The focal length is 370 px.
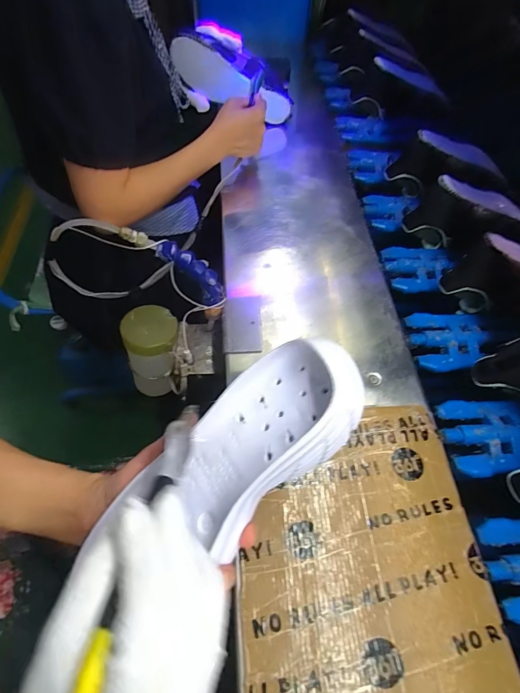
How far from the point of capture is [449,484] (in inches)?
15.33

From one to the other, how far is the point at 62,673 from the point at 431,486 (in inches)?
13.59

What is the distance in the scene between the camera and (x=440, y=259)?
61.3 centimetres

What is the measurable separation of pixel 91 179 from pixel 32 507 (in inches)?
15.82

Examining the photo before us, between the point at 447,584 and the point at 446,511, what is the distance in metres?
0.06

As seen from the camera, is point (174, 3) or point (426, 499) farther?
point (174, 3)

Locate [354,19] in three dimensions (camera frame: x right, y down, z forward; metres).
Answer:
(0.234, -0.814, 0.895)

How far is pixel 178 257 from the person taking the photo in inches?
16.00

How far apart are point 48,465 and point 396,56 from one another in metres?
1.05

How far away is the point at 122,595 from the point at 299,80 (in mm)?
1190

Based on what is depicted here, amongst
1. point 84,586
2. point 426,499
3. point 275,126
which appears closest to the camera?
point 84,586

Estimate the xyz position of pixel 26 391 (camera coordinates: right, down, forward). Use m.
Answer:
(-0.717, 0.135, 1.137)

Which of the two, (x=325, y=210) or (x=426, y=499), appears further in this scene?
(x=325, y=210)

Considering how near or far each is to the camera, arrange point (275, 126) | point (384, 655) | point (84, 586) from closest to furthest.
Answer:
point (84, 586) < point (384, 655) < point (275, 126)

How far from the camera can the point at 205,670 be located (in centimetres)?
18.4

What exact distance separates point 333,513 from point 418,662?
12.8 cm

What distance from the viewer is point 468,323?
1.793 feet

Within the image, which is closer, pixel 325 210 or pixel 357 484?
pixel 357 484

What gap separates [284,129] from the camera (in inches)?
29.16

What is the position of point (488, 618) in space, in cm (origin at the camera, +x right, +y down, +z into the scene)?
(20.3, 24.0, 33.4)

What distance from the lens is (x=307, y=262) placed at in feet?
1.80

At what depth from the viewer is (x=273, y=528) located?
0.36 metres

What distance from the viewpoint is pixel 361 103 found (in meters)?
0.82
